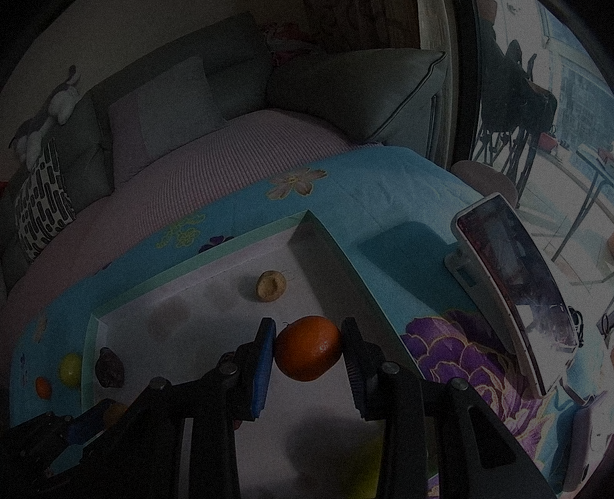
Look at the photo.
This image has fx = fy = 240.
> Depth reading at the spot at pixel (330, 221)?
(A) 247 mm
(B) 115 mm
A
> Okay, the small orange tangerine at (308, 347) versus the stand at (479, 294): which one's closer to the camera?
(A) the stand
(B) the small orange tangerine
B
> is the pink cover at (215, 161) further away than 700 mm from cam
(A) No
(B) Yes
A
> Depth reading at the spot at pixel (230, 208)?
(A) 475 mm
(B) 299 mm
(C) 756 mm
B
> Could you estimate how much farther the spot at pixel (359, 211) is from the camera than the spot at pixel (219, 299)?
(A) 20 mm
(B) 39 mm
B
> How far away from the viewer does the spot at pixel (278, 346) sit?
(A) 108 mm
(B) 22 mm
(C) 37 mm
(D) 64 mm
A
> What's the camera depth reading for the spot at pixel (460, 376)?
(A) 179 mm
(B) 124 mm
B
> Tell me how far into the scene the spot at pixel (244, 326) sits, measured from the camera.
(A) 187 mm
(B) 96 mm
A
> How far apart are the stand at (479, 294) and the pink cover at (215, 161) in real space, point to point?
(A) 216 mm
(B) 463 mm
B
